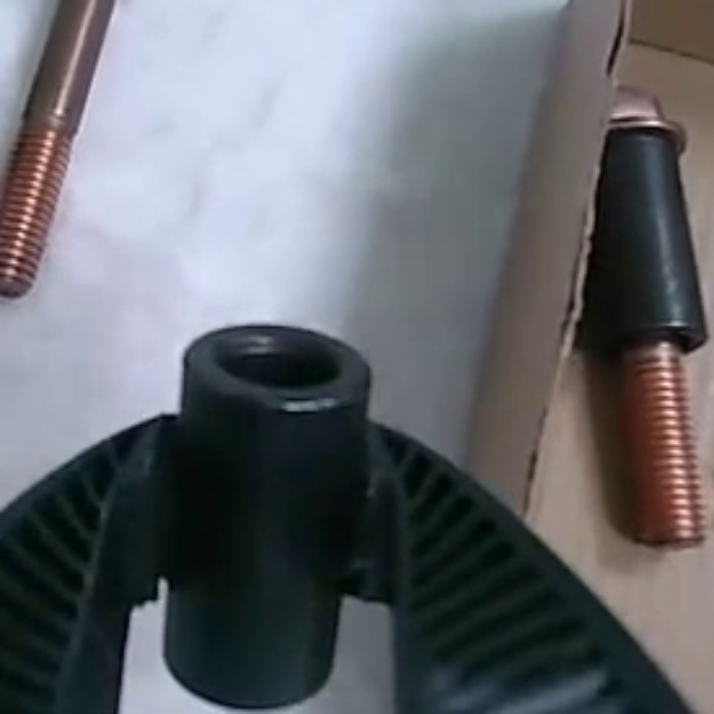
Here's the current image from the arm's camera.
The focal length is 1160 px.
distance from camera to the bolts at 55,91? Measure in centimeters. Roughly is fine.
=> About 20 centimeters.
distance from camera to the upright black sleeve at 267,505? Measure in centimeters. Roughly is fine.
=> About 12 centimeters.
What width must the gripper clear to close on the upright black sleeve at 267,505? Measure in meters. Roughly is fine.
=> About 0.02 meters.
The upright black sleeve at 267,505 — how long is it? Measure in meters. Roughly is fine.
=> About 0.04 meters.
